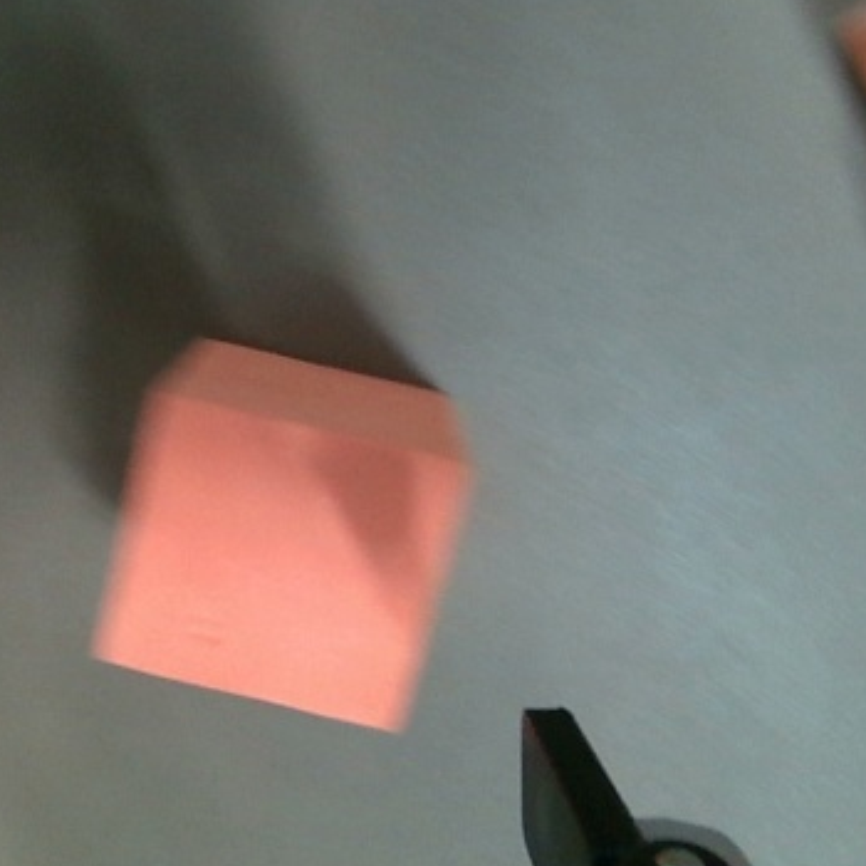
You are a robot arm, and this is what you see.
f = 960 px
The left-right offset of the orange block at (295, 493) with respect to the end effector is 1cm to the right.
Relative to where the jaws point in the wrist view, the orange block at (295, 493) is 3cm up.
